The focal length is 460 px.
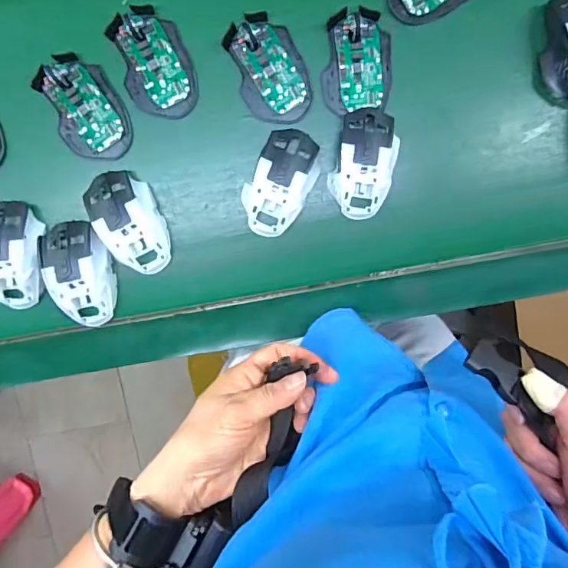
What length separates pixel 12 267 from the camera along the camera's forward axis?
0.492m

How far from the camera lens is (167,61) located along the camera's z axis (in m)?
0.476

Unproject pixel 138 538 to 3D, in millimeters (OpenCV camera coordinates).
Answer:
(-92, 160, 308)

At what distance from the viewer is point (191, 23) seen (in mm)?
472

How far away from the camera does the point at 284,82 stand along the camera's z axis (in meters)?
0.479

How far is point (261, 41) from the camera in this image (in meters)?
0.467

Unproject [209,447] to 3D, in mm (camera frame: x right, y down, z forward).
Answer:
(-49, 107, 314)

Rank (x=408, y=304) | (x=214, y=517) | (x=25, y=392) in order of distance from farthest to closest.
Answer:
(x=25, y=392), (x=408, y=304), (x=214, y=517)

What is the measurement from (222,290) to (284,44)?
0.909 ft

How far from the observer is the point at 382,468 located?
297 millimetres

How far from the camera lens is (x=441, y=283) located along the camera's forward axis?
524 millimetres

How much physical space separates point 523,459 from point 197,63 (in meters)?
0.466

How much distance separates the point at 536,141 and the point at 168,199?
42.0cm

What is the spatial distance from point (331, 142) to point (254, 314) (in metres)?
0.211

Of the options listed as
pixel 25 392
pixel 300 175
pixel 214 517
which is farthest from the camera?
pixel 25 392

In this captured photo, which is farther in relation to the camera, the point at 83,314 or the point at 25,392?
the point at 25,392

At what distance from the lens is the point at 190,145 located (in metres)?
0.494

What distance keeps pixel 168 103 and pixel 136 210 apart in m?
0.120

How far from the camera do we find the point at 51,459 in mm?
1357

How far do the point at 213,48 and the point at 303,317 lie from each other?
0.309 m

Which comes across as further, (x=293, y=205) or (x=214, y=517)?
(x=293, y=205)

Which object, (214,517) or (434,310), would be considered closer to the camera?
(214,517)

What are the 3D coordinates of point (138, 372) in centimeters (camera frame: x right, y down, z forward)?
(-40.5, 24.4, 131.6)
